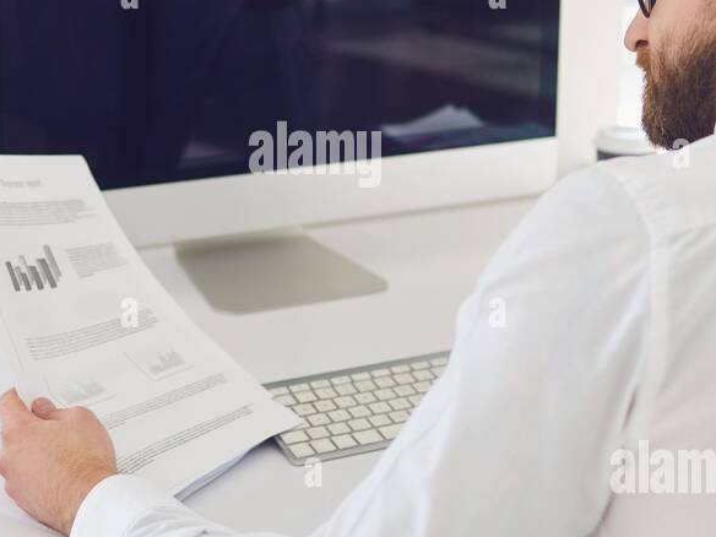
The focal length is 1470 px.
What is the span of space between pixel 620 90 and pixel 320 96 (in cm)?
78

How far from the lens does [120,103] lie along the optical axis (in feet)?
5.15

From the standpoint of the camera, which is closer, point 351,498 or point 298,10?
point 351,498

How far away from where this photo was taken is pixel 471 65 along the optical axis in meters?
1.77

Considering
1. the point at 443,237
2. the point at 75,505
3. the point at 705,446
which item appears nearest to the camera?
the point at 705,446

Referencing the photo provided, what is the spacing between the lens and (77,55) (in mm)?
1531

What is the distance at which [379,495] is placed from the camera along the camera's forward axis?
94cm

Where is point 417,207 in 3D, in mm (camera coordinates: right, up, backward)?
(72, 74, -1786)

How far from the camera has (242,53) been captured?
1.63 metres

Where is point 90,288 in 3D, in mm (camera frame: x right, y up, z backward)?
(-249, -19, -1364)

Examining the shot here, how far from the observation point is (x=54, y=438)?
3.84ft

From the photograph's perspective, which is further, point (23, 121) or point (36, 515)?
point (23, 121)

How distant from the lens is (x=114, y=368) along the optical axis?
1.32 m

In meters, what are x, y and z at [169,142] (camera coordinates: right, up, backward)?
(-0.21, 0.14, -1.61)

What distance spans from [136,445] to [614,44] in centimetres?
121

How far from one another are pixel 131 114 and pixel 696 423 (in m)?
0.88

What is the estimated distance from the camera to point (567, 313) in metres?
0.88

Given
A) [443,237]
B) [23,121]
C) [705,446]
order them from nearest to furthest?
[705,446]
[23,121]
[443,237]

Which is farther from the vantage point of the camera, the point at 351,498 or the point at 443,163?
the point at 443,163

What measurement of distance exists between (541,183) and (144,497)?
2.92 ft

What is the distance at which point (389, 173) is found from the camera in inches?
69.0

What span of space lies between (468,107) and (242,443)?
0.66m

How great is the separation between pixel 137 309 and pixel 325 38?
17.4 inches
